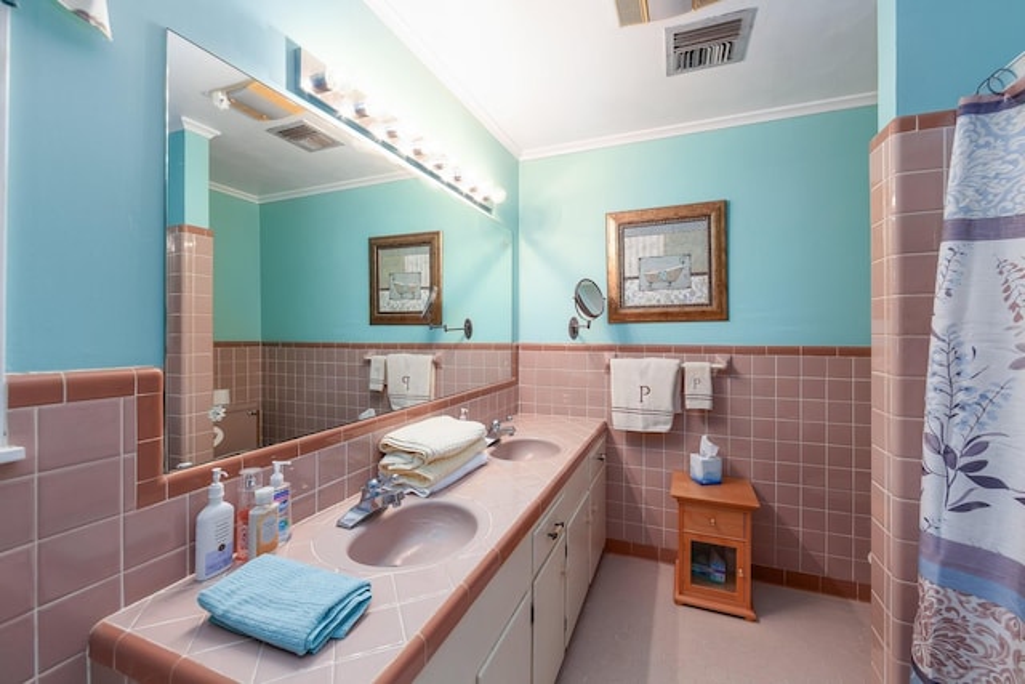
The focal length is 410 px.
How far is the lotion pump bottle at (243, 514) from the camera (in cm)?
88.8
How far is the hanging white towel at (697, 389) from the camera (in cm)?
206.2
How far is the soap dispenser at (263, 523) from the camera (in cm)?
87.3
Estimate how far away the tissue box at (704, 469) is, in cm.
201.2
